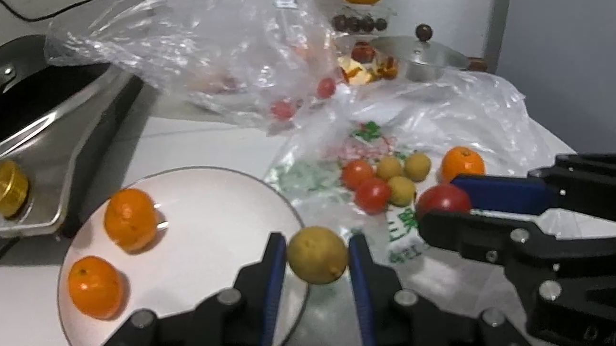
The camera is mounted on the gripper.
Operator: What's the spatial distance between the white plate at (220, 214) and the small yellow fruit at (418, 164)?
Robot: 17.7 centimetres
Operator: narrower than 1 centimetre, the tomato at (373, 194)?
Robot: No
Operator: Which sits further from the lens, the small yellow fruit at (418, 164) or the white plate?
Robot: The small yellow fruit
